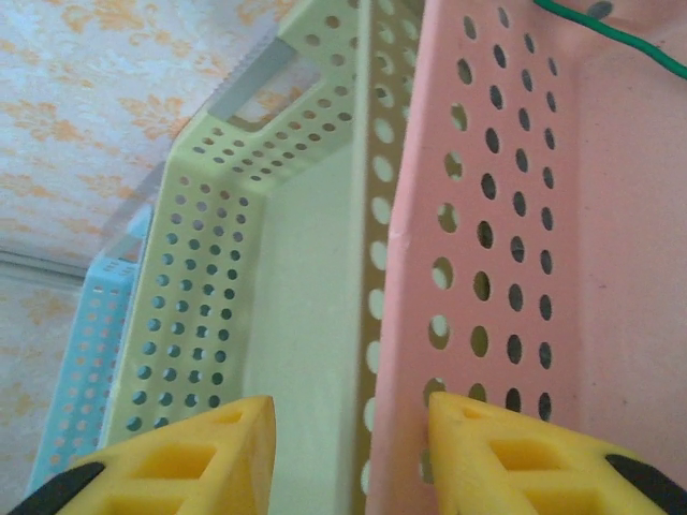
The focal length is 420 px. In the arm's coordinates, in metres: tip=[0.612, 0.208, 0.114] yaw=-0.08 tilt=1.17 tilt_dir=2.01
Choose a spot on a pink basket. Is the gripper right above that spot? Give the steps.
Pink basket: pixel (483, 215)
Going straight down, the gripper lands at: (360, 412)
Offset right in the picture ≈ 0.024 m
Offset up in the picture ≈ 0.053 m
Picture right, in the arm's axes = (cos(yaw), sin(yaw)) = (cos(-0.08), sin(-0.08)) = (0.997, -0.080)
Picture up, in the arm's axes = (-sin(yaw), cos(yaw)) = (0.080, 0.997)
Move = offset right · picture right + offset up · picture up = 0.024 · (0.997, -0.080) + 0.053 · (0.080, 0.997) = (0.028, 0.051) m
Target = tip + move = (0.612, 0.208) + (0.028, 0.051) = (0.640, 0.259) m
Length of the move = √(0.028² + 0.051²) = 0.058 m
Lined up (within 0.02 m)? 0.058 ≥ 0.02, so no
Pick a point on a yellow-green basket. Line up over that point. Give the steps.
Yellow-green basket: pixel (204, 247)
Going straight down, the gripper lands at: (360, 412)
Offset right in the picture ≈ -0.193 m
Offset up in the picture ≈ 0.129 m
Picture right, in the arm's axes = (cos(yaw), sin(yaw)) = (cos(-0.08), sin(-0.08)) = (0.997, -0.080)
Picture up, in the arm's axes = (-sin(yaw), cos(yaw)) = (0.080, 0.997)
Move = offset right · picture right + offset up · picture up = -0.193 · (0.997, -0.080) + 0.129 · (0.080, 0.997) = (-0.182, 0.144) m
Target = tip + move = (0.612, 0.208) + (-0.182, 0.144) = (0.430, 0.352) m
Length of the move = √((-0.182)² + 0.144²) = 0.232 m
Already lined up (within 0.02 m)? 0.232 ≥ 0.02, so no
